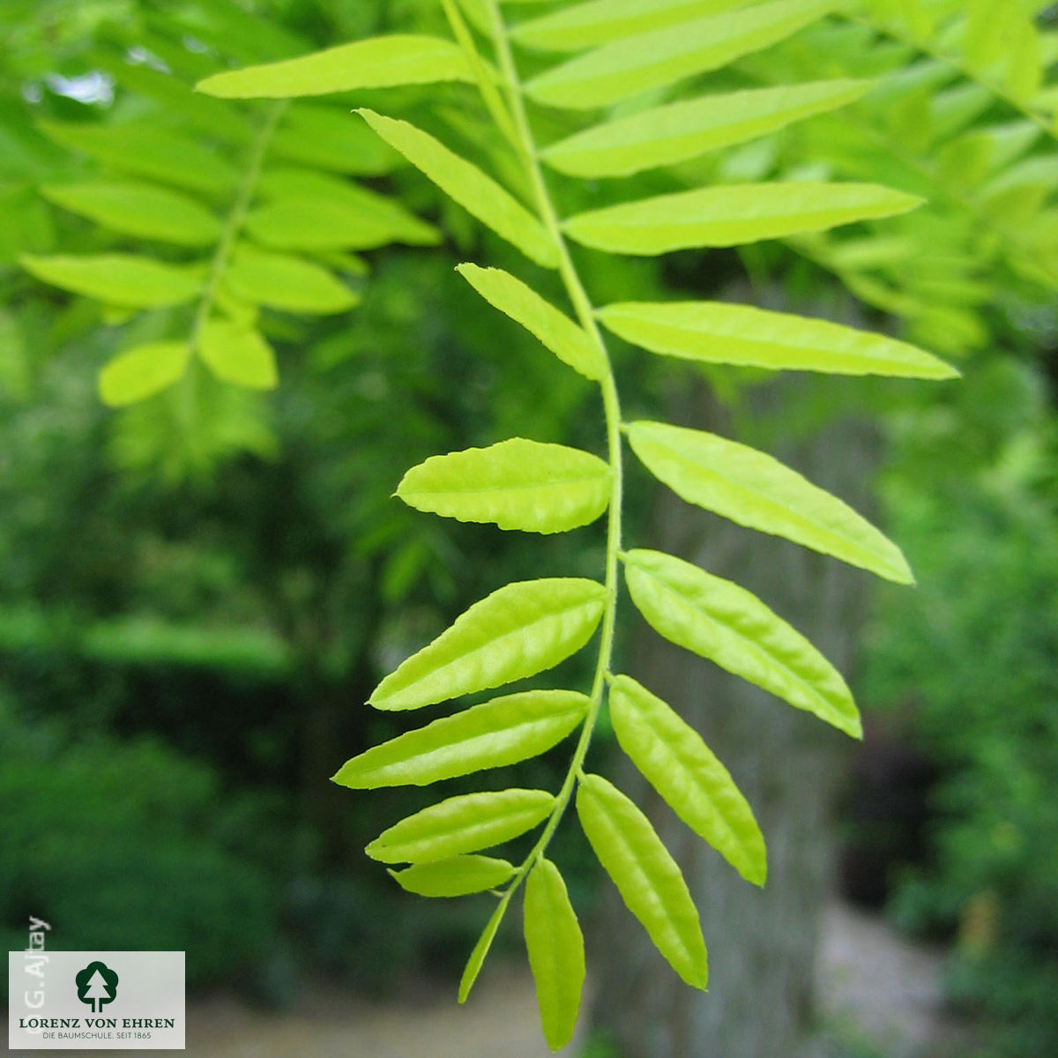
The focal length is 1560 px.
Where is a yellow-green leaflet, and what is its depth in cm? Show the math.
Pixel: (733, 216)
Opposite edges: (568, 232), (920, 200)
Apparent span = √((920 − 568)² + (232 − 200)²) = 353 px
True span ≈ 3.4 cm
Depth = focal length × true span ÷ apparent span = 1560 × 3.4 ÷ 353 = 15.0 cm
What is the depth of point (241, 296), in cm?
19.4
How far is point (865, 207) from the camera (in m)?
0.14
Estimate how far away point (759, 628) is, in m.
0.13
